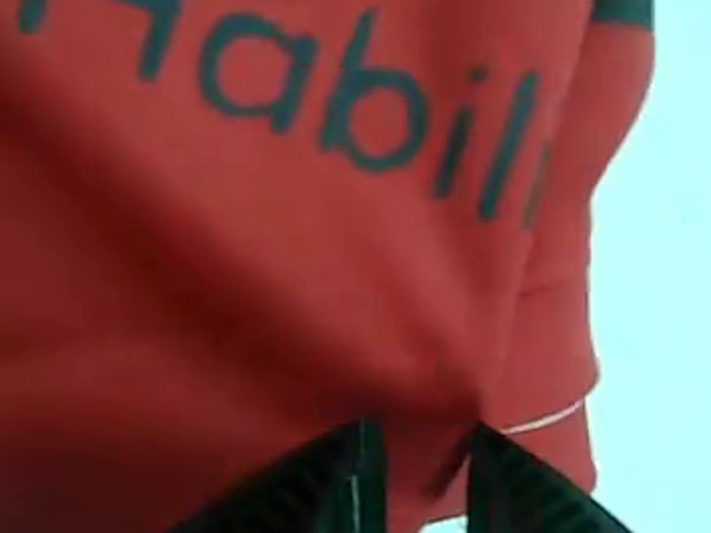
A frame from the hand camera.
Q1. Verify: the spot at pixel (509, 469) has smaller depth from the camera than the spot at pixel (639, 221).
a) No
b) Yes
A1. b)

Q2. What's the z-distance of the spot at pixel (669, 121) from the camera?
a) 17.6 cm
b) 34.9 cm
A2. a)

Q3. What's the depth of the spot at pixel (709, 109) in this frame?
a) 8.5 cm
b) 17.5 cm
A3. b)

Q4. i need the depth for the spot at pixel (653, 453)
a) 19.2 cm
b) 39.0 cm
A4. a)

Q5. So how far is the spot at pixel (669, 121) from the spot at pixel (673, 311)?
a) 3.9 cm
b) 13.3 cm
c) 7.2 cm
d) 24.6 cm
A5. a)

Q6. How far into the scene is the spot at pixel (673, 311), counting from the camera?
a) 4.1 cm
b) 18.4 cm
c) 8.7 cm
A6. b)

